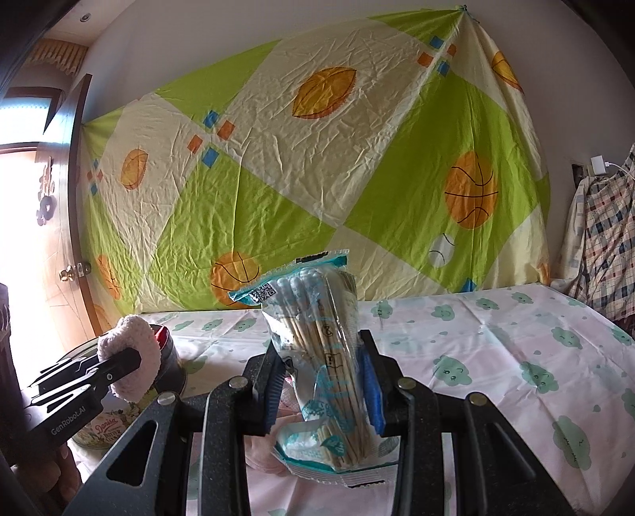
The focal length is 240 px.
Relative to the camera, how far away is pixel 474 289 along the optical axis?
1.519 feet

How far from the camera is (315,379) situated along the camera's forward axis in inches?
3.75

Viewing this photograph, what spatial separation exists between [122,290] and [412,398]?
0.891 meters

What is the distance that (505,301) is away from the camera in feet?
1.224

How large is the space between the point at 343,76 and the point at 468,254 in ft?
1.501

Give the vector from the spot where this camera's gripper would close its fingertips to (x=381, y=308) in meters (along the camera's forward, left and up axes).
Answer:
(0.342, -0.119, -0.033)

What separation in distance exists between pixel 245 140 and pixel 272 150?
2.80 inches

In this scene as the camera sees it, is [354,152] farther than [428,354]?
Yes

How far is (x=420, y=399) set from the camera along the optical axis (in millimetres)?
66

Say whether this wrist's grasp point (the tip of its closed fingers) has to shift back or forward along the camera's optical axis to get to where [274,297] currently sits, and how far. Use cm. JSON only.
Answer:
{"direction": "back", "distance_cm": 2.4}

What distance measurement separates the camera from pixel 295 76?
39.3 centimetres

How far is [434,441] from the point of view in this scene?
0.048 m

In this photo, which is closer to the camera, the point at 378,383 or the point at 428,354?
the point at 378,383

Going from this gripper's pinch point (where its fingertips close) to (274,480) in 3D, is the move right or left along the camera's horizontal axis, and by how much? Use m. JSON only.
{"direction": "left", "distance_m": 0.038}

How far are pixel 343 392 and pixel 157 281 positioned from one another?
2.216 ft

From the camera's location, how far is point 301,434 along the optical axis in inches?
3.47

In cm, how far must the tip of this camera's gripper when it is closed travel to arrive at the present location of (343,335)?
3.2

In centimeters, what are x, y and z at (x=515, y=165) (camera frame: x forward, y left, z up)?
(35.3, -41.3, 22.9)

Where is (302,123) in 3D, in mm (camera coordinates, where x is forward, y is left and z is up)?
(422, 36, 300)

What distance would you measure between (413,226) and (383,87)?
29.9 centimetres

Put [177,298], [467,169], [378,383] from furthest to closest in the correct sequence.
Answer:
[177,298] → [467,169] → [378,383]

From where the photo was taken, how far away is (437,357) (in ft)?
0.911

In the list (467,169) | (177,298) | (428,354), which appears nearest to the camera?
(428,354)

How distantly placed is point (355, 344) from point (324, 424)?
0.037 meters

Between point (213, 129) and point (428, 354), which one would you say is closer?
point (428, 354)

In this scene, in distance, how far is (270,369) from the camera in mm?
87

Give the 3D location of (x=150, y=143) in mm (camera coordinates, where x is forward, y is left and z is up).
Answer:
(475, 466, 357)
